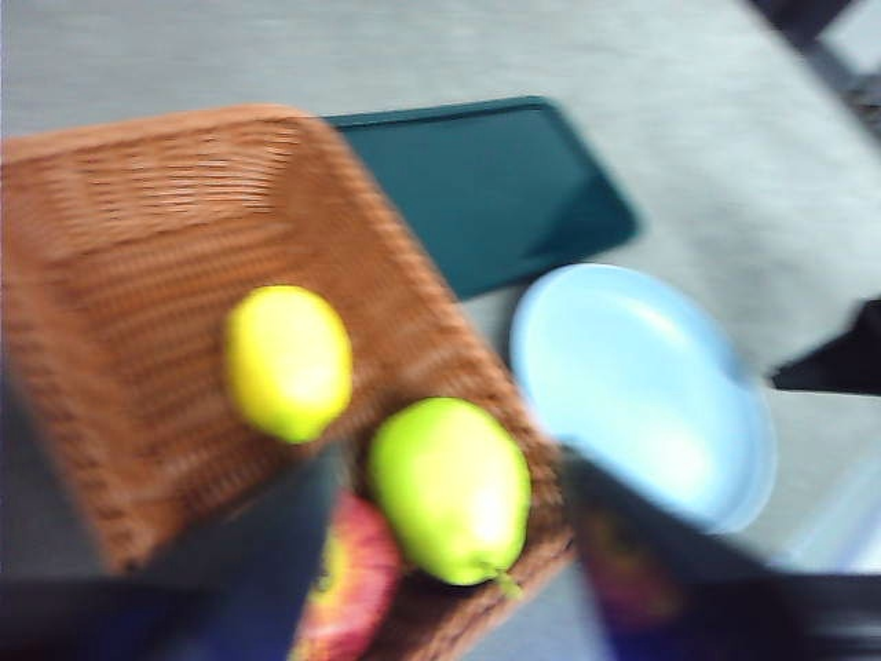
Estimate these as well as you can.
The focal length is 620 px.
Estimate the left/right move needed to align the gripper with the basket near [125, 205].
17.4 cm to the left.
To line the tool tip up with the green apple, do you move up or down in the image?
Down.
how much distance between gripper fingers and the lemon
~17.4 cm.
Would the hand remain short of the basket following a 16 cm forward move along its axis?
Yep.
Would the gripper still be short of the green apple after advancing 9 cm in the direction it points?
Yep.
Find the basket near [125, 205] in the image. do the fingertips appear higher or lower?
Lower.
